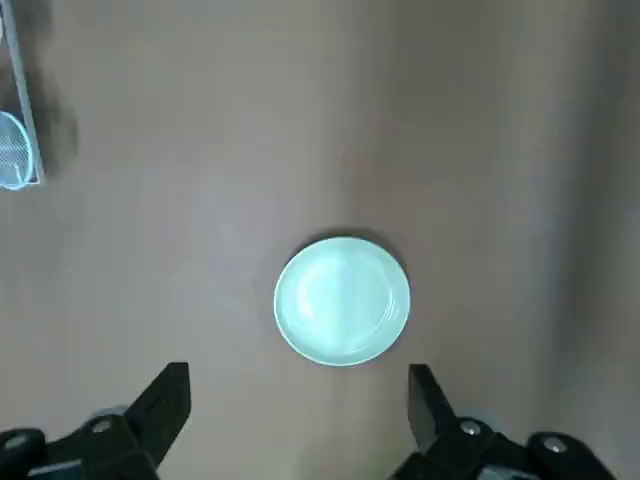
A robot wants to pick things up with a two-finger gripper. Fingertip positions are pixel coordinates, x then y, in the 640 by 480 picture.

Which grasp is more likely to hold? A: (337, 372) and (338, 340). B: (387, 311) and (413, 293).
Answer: A

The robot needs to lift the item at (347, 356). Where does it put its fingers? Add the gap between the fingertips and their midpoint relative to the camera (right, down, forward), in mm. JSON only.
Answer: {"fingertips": [[325, 337], [326, 373]], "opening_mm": 61, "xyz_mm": [6, 171, 604]}

